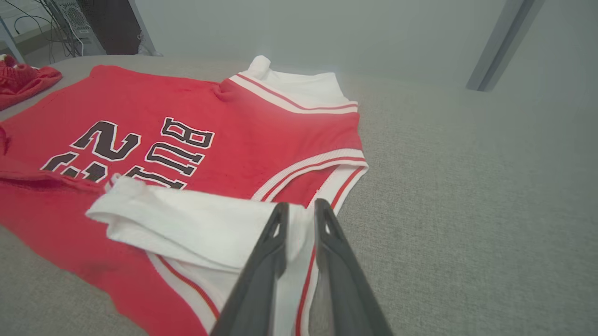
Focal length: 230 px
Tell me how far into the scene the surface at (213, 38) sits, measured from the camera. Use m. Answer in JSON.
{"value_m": 0.678}
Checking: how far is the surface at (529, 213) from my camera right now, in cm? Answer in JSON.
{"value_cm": 17.5}
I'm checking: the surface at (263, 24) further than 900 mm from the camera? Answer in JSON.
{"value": false}
